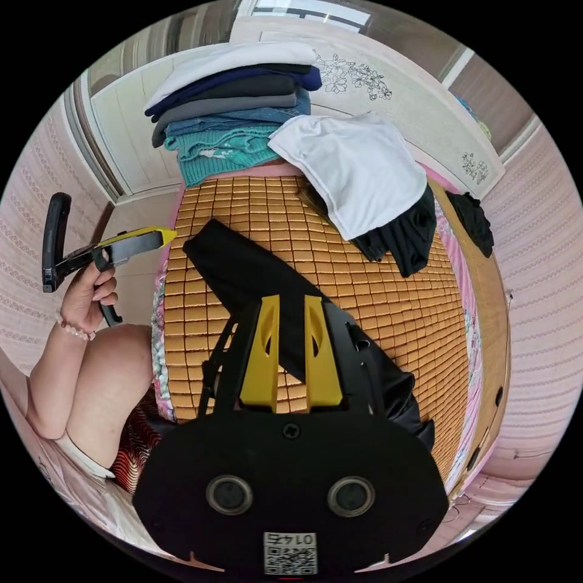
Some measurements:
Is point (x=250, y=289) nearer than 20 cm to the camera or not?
no
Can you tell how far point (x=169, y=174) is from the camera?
68.6 cm.
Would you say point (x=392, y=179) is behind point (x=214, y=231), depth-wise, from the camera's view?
no
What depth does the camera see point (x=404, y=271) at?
29.6 cm, roughly.
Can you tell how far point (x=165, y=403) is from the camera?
20.2 cm, roughly.
